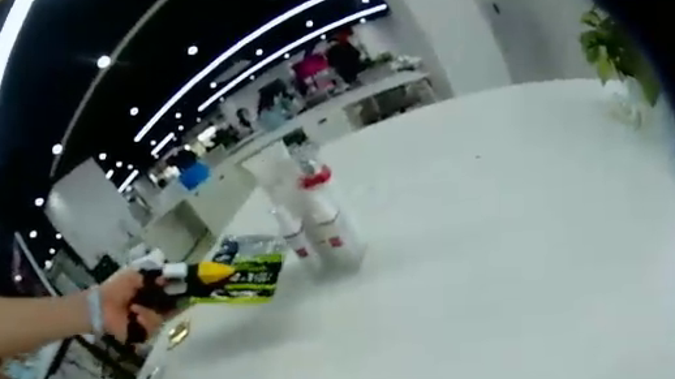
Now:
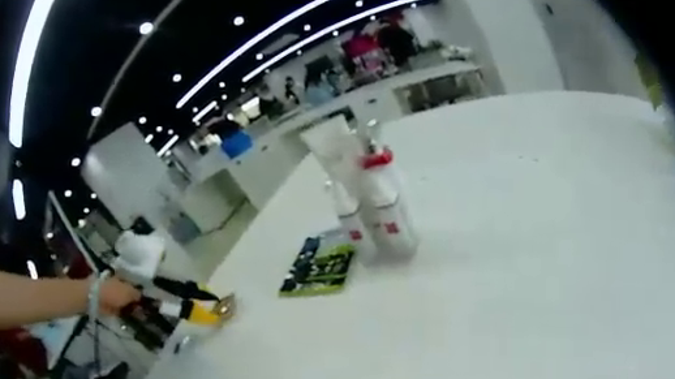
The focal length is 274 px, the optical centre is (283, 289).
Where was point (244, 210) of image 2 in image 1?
[205, 240]
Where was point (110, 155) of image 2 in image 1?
[72, 193]
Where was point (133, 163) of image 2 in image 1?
[95, 200]
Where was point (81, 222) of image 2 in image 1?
[48, 263]
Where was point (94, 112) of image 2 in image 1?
[55, 150]
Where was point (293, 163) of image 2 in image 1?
[249, 189]
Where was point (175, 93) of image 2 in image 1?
[133, 126]
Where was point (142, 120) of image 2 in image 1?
[102, 156]
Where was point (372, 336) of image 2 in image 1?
[325, 345]
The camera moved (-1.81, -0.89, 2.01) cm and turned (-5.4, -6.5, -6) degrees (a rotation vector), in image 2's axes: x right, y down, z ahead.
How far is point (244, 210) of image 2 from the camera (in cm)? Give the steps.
Same point in image 1: (205, 240)
Lens distortion: small
Without the rotation = (205, 240) rotated by (5.4, 6.5, 6) degrees = (243, 208)
Disparity in y = 208 - 210 = -2 px, too small to triangulate
Depth by eye ≈ 359.4 cm
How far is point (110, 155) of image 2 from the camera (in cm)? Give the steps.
Same point in image 1: (72, 193)
Lens distortion: too large to triangulate
Depth by eye ≈ 335.2 cm
